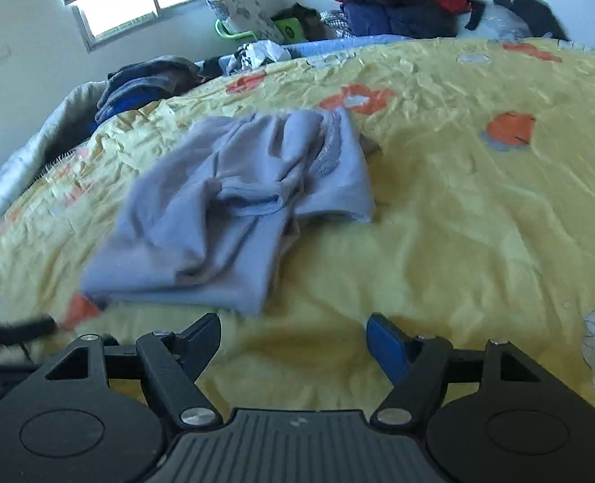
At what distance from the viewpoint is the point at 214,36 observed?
213.4 cm

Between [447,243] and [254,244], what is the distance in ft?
0.390

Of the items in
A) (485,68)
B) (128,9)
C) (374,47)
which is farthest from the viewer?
(128,9)

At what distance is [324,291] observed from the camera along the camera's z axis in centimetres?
18.1

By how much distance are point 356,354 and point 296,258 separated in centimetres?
7.6

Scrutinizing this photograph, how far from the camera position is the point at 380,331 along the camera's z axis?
11.4 cm

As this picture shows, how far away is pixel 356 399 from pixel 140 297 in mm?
155

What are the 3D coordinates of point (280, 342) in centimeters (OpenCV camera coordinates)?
(-0.9, 5.1, 16.4)

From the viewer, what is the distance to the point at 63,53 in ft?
4.779

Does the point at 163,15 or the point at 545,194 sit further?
the point at 163,15

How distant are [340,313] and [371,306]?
1.6 cm

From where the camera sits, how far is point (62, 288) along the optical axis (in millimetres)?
256

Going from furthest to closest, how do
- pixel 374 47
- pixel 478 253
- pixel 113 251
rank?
1. pixel 374 47
2. pixel 113 251
3. pixel 478 253

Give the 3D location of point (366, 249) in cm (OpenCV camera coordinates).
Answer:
(4.1, 0.5, 19.5)

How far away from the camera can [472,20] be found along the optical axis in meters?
1.199

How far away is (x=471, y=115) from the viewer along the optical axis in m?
0.288

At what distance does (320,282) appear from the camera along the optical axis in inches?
7.34

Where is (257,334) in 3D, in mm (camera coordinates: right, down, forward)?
(-21, 49, 171)

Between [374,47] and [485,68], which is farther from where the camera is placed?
[374,47]

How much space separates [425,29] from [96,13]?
1.995 meters

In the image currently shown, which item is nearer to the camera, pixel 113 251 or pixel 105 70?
pixel 113 251

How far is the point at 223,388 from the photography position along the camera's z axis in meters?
0.151

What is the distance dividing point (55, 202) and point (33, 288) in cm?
23.6
